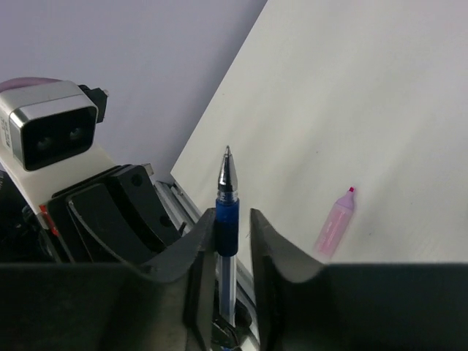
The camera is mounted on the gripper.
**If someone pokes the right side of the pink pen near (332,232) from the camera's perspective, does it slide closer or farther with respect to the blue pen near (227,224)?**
closer

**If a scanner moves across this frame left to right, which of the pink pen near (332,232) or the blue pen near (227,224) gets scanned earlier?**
the blue pen

